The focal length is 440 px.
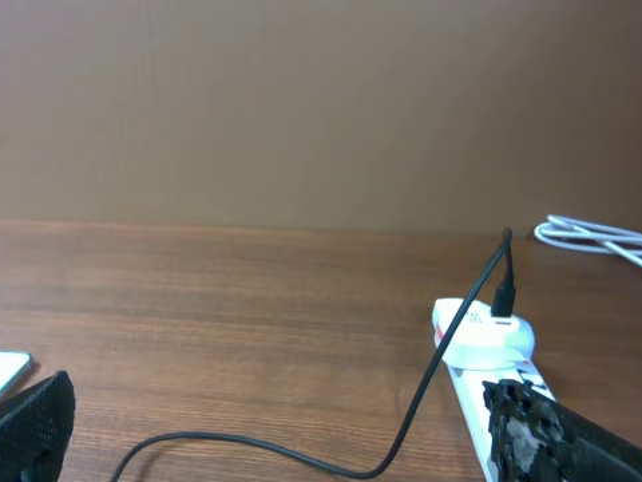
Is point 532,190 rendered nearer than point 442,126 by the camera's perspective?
No

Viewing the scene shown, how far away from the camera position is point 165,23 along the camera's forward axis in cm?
53.0

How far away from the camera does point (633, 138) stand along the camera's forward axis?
60.2cm

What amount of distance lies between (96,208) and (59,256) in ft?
0.40

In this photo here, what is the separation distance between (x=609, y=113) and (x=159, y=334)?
61.0cm

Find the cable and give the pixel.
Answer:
[439,355]

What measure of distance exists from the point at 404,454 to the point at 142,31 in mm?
553

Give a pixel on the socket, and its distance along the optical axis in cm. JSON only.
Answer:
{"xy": [488, 351], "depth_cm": 34.1}

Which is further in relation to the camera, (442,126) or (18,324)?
(442,126)

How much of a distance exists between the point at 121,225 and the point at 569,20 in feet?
2.14

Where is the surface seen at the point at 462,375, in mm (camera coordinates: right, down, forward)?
(109, 105, 347)

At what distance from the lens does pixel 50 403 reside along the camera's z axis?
0.265ft

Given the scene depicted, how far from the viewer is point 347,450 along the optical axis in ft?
0.98

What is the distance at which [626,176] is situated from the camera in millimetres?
624

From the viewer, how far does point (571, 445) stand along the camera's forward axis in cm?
7.4

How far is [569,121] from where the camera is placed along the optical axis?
1.942 feet

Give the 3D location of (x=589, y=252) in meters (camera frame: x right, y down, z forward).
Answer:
(0.361, 0.015, 0.617)

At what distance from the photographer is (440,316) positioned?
41.6 cm
